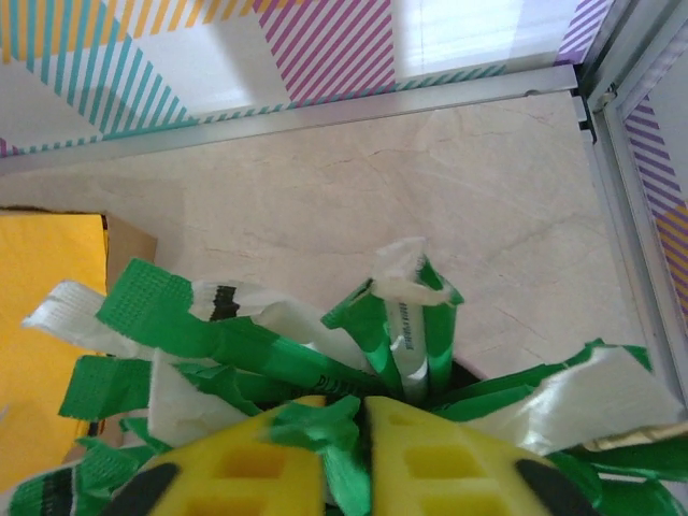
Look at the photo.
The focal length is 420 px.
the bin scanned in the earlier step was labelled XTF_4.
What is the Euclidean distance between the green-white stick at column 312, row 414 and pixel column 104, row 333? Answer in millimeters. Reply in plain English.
Straight line: 42 mm.
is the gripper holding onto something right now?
yes, a torn green wrapper end is pinched between its fingers.
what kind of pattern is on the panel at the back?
it has diagonal stripes in colours like teal, purple and orange on white.
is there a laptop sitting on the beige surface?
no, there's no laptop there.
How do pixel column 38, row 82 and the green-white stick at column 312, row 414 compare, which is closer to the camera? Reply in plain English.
It's the green-white stick at column 312, row 414.
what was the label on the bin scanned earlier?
the bin scanned earlier was labelled XTF_4.
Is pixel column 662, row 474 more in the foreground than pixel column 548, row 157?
yes
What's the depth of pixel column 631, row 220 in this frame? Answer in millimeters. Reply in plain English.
Depth: 303 mm.
